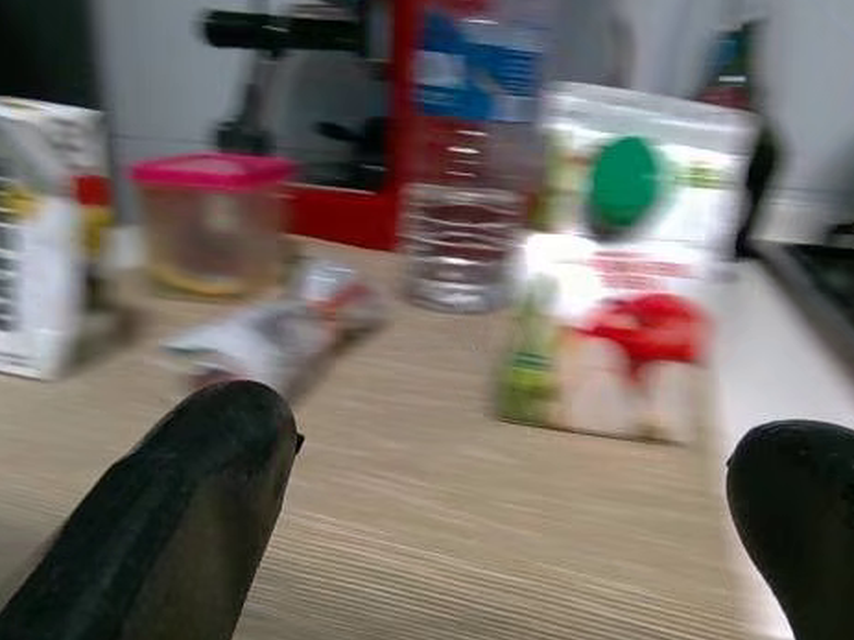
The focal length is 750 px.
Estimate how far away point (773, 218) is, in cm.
64.5
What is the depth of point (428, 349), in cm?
33.5
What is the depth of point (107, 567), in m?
0.061
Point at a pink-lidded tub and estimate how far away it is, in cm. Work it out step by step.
Location: (214, 207)
Edges: (144, 225), (283, 225)
Size in the image = 283 − 144 = 139 px
Real size ≈ 7.2 cm
Distance from the camera = focal length × real size ÷ size in the image = 750 × 7.2 ÷ 139 = 38.8 cm
